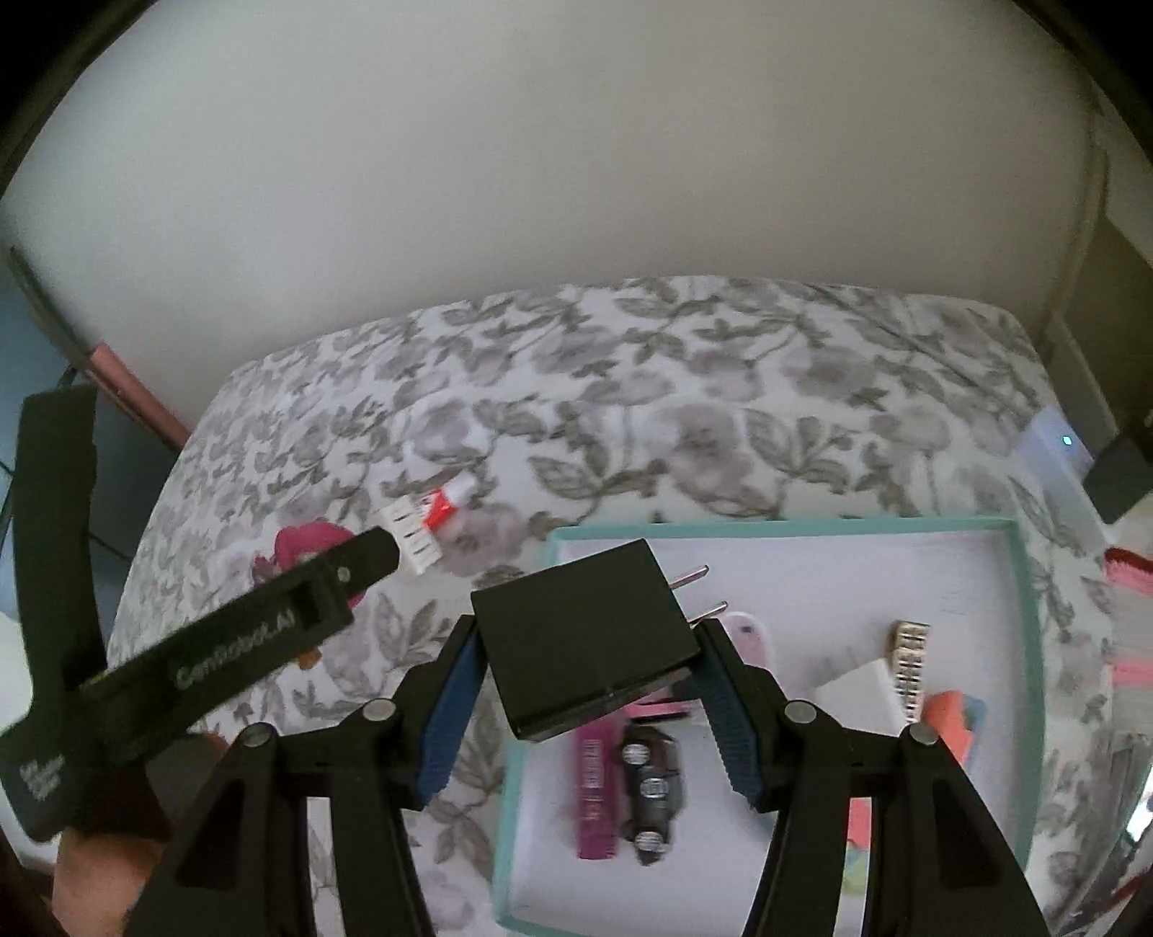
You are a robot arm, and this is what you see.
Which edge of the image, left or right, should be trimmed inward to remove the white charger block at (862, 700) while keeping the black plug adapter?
Right
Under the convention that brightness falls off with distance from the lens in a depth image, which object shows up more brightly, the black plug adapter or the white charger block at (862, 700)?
The black plug adapter
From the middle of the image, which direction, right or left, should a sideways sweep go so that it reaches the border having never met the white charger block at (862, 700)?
Left
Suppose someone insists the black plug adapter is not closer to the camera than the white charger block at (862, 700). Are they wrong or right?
Wrong
